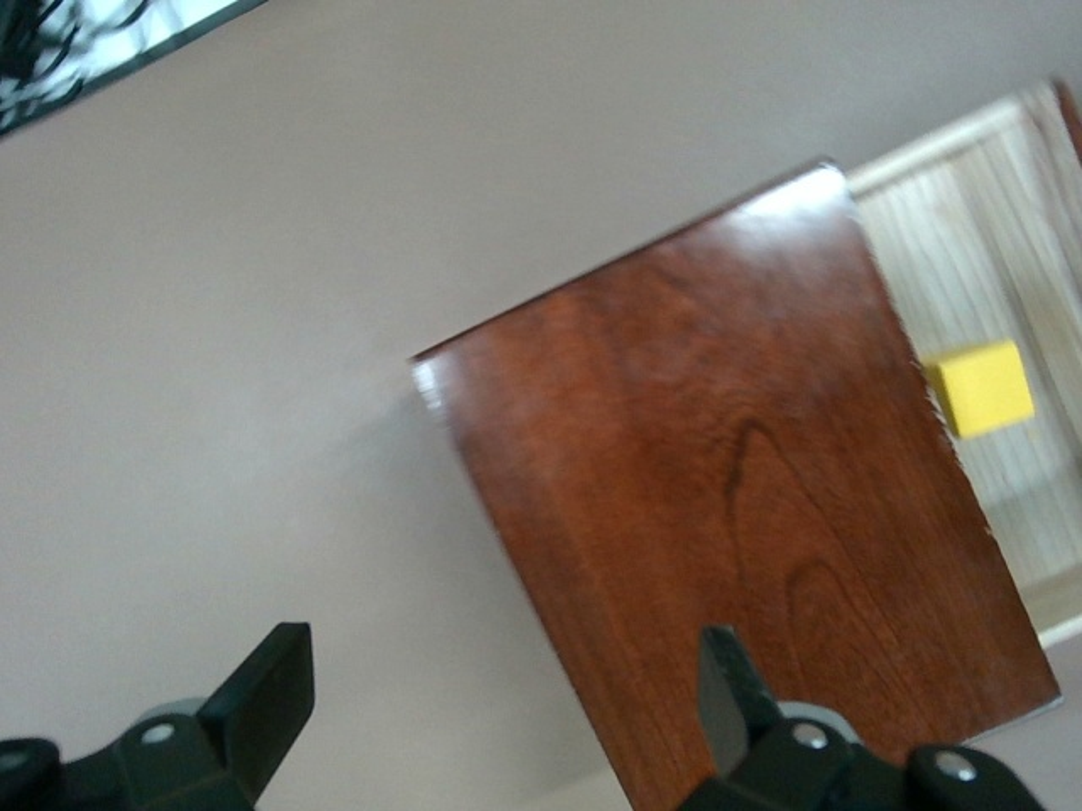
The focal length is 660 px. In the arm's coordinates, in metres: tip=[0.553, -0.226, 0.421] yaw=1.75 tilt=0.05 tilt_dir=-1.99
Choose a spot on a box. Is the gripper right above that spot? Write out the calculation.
Box: at (727, 475)
Where the gripper would land: (543, 497)
Gap right in the picture ≈ 0.106 m
Gap up in the picture ≈ 0.012 m
Picture right, in the arm's axes = (cos(yaw), sin(yaw)) = (cos(1.75), sin(1.75)) = (-0.178, 0.984)
Picture up, in the arm's axes = (-sin(yaw), cos(yaw)) = (-0.984, -0.178)
Move = gap right × picture right + gap up × picture up = 0.106 × (-0.178, 0.984) + 0.012 × (-0.984, -0.178) = (-0.031, 0.102) m
New position = tip + move = (0.553, -0.226) + (-0.031, 0.102) = (0.522, -0.124) m
Distance to move = √((-0.031)² + 0.102²) = 0.107 m
Lined up (within 0.02 m)? 0.107 ≥ 0.02, so no
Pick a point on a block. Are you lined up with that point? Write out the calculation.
Block: at (984, 389)
Where the gripper would land: (543, 497)
Gap right in the picture ≈ 0.299 m
Gap up in the picture ≈ 0.057 m
Picture right, in the arm's axes = (cos(yaw), sin(yaw)) = (cos(1.75), sin(1.75)) = (-0.178, 0.984)
Picture up, in the arm's axes = (-sin(yaw), cos(yaw)) = (-0.984, -0.178)
Move = gap right × picture right + gap up × picture up = 0.299 × (-0.178, 0.984) + 0.057 × (-0.984, -0.178) = (-0.109, 0.284) m
New position = tip + move = (0.553, -0.226) + (-0.109, 0.284) = (0.444, 0.058) m
Distance to move = √((-0.109)² + 0.284²) = 0.304 m
Lined up (within 0.02 m)? 0.304 ≥ 0.02, so no
